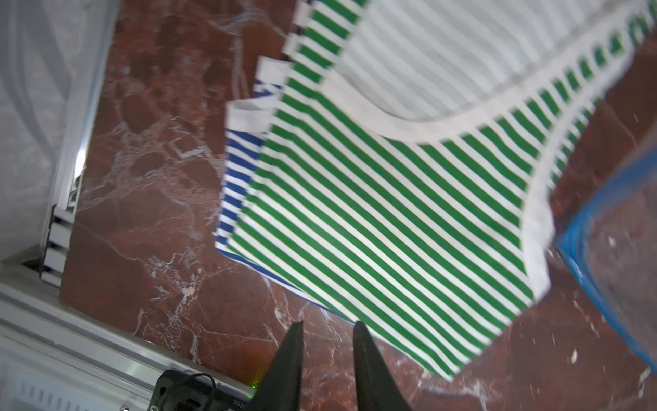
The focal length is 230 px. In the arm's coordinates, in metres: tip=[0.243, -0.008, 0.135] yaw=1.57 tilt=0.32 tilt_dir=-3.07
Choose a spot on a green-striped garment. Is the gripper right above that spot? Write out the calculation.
Green-striped garment: at (395, 213)
Spot straight below the gripper: (330, 248)
Error right in the picture: about 0.051 m
Error up in the picture: about 0.030 m
Picture right, in the arm's axes = (cos(yaw), sin(yaw)) = (cos(1.57), sin(1.57)) = (0.001, 1.000)
Picture up, in the arm's axes = (-sin(yaw), cos(yaw)) = (-1.000, 0.001)
Move = error right * picture right + error up * picture up = 0.051 * (0.001, 1.000) + 0.030 * (-1.000, 0.001) = (-0.030, 0.051) m
Target = tip + move = (0.243, -0.008) + (-0.030, 0.051) = (0.213, 0.043) m
Distance to move = sqrt((-0.030)^2 + 0.051^2) = 0.059 m
Lined up (within 0.02 m)? 0.059 >= 0.02, so no
